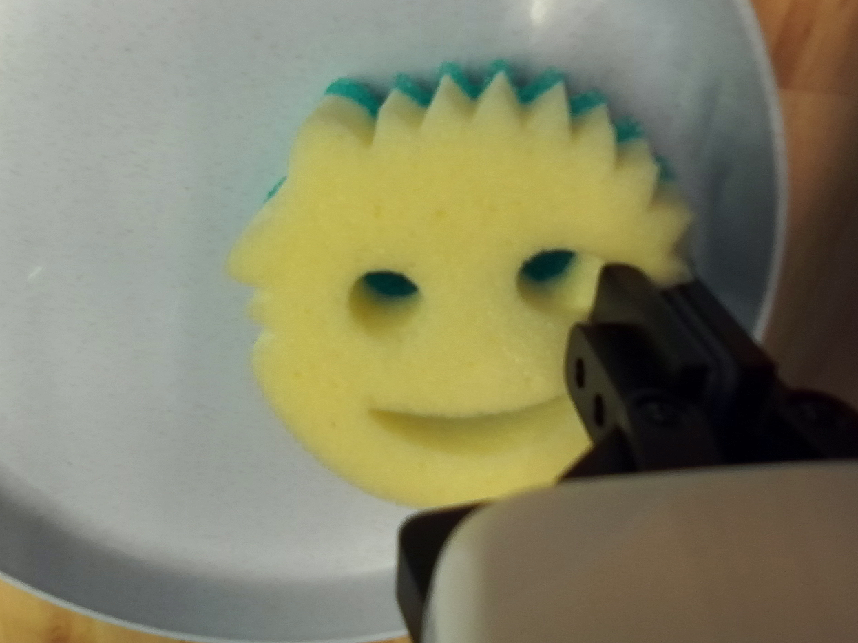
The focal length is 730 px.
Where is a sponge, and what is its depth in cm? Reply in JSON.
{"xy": [445, 357], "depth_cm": 16.0}
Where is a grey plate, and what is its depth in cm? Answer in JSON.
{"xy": [37, 321], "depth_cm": 20.4}
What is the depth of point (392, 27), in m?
0.17
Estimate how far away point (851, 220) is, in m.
0.19
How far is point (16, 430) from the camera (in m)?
0.22
